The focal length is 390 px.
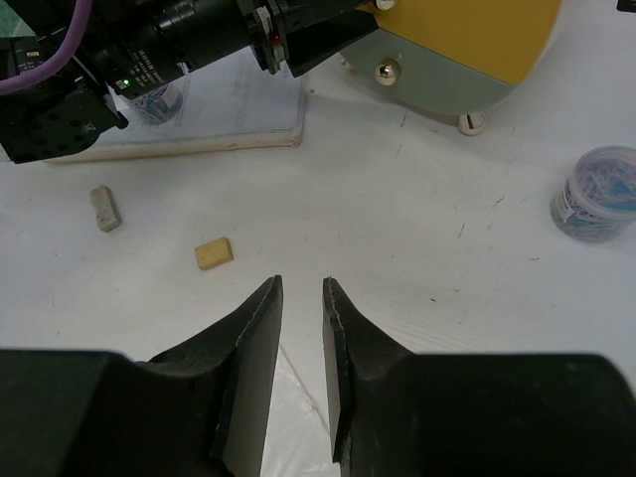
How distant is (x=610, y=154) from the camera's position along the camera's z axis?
0.964 feet

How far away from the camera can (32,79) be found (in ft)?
0.766

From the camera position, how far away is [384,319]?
32.9 centimetres

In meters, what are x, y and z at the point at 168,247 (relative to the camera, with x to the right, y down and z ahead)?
(-0.153, 0.004, 0.397)

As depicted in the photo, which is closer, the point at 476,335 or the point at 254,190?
the point at 476,335

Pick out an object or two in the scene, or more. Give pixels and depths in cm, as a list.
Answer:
- flat book (230, 119): 44.1 cm

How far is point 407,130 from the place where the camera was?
0.395 metres

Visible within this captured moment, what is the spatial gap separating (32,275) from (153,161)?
0.180 metres

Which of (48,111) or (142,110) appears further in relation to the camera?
(142,110)

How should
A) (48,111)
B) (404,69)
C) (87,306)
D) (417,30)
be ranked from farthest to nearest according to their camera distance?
(87,306) > (404,69) > (417,30) > (48,111)

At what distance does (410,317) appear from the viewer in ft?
1.068

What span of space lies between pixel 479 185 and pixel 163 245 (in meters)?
0.316

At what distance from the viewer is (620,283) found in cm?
30.4

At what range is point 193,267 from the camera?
0.383 meters

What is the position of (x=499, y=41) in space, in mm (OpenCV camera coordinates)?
(125, -140, 265)

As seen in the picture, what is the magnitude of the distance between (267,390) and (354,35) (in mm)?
289

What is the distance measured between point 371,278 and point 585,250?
0.178 meters

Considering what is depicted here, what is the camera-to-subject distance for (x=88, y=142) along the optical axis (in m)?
0.285
